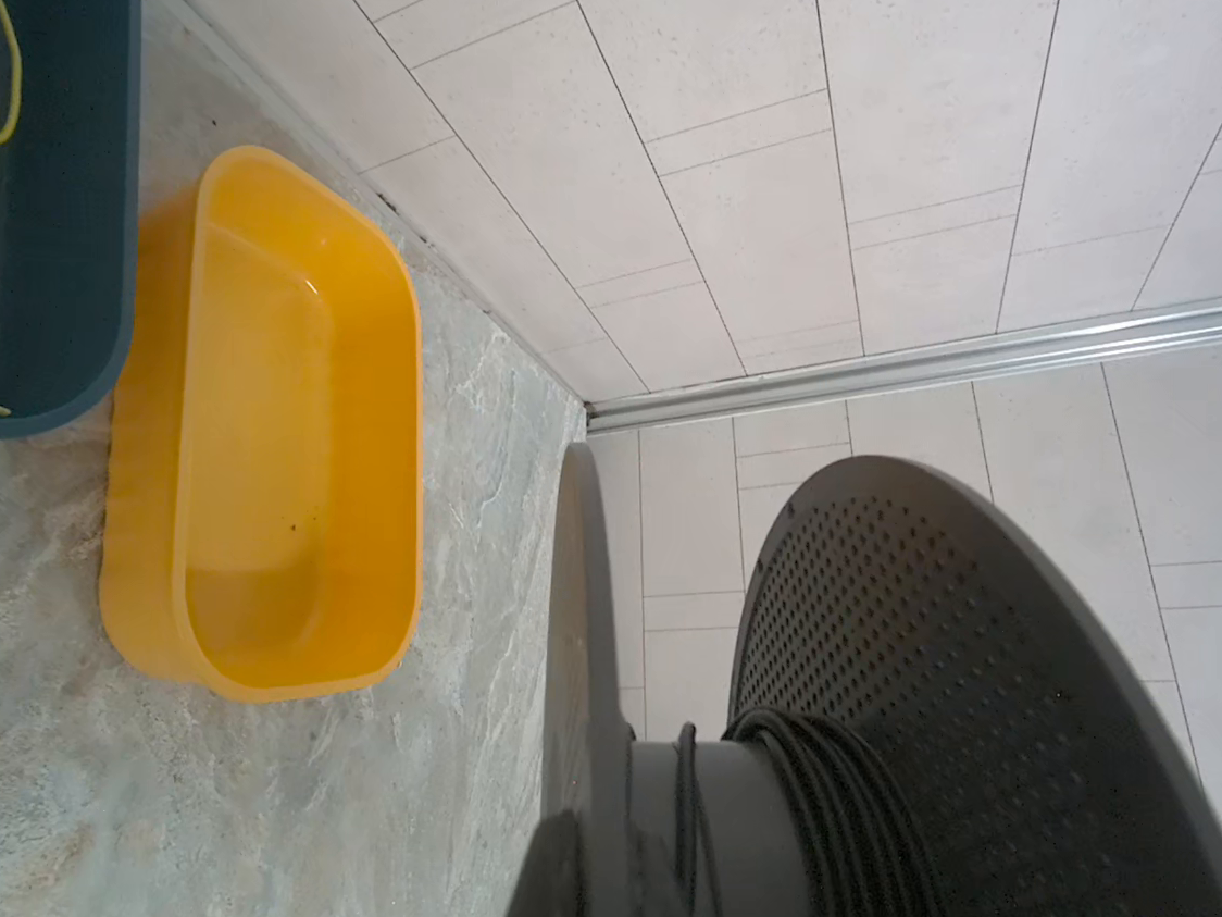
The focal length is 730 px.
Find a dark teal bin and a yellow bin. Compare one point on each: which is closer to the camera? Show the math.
Dark teal bin: pixel (103, 78), depth ~ 29.5 cm
Yellow bin: pixel (386, 372), depth ~ 46.0 cm
Comparison: 29.5 < 46.0
Closer to the camera: dark teal bin
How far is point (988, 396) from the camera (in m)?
0.792
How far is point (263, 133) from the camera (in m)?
0.450
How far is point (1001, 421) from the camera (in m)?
0.780
